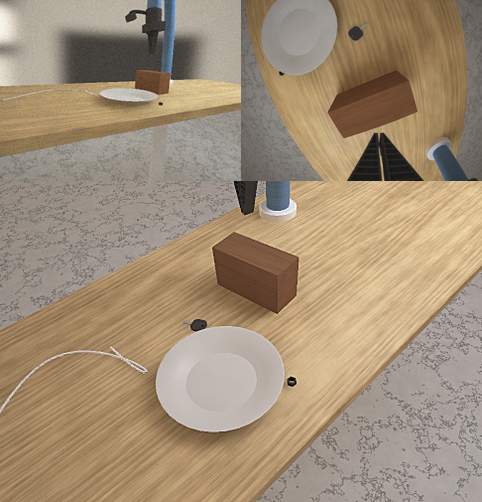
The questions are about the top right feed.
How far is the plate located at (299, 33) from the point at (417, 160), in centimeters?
Measured in 3D, the distance from the plate located at (299, 33) to the point at (417, 160) is 50.0cm.
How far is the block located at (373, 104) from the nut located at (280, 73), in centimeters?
Measured in 3D, the distance from the block located at (373, 104) to the nut located at (280, 73) is 23.5cm.
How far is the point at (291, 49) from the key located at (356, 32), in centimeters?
Measured in 3D, the distance from the point at (291, 49) to the key located at (356, 32) is 15.2cm.
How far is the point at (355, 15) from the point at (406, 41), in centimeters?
Measured in 3D, the distance from the point at (355, 15) to the point at (406, 41) is 12.0cm.
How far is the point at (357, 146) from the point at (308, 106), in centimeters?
Measured in 3D, the distance from the point at (357, 146) to the point at (308, 106) is 17.5cm.
